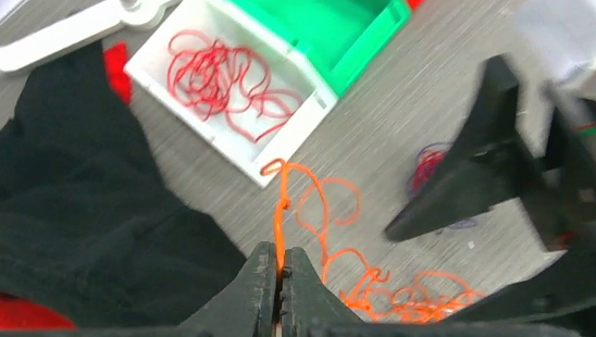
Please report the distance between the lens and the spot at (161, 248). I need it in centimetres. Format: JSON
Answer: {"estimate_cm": 30.8}
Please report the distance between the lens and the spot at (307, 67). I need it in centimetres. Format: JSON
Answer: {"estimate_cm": 46.3}
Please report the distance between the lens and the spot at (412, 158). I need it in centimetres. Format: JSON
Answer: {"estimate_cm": 50.1}
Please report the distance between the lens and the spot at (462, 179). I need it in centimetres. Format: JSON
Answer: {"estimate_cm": 24.8}
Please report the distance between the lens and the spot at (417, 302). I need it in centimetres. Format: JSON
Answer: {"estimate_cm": 46.6}
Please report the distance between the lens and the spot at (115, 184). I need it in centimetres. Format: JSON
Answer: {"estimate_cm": 43.5}
